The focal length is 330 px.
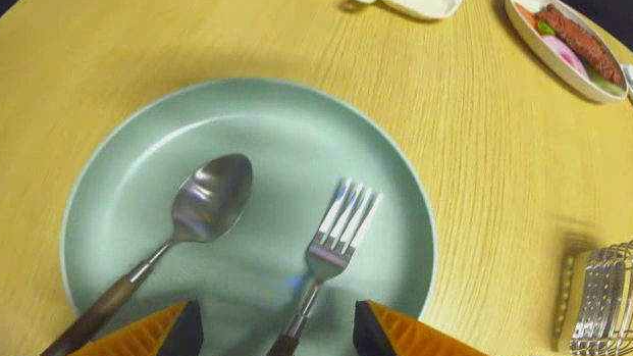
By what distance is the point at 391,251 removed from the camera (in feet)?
0.588

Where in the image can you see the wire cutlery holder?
[625,296]

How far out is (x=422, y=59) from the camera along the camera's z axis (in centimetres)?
25.6

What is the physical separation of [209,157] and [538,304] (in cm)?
25.9

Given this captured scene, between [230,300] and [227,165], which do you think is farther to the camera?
[227,165]

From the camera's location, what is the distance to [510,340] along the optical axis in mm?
179

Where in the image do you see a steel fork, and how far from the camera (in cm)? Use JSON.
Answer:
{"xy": [329, 250], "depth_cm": 17.9}

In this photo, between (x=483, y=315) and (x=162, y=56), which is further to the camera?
(x=162, y=56)

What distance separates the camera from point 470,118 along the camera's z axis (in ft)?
0.782

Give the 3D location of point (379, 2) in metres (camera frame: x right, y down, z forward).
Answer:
(0.066, -0.196, 0.282)

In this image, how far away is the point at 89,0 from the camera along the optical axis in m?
0.249

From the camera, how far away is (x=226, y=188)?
18.1cm

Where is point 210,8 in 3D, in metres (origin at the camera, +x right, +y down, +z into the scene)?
(-0.091, -0.175, 0.253)

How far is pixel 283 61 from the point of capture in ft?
0.773

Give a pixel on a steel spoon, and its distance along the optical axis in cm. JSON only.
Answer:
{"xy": [209, 201], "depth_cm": 17.7}

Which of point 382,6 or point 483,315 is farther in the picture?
point 382,6

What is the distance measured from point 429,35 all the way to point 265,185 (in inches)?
8.74

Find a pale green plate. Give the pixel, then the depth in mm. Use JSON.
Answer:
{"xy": [258, 117], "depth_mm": 199}

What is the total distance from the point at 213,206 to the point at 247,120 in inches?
2.49

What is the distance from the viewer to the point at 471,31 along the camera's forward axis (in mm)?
286

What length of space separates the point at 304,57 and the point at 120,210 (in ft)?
0.586
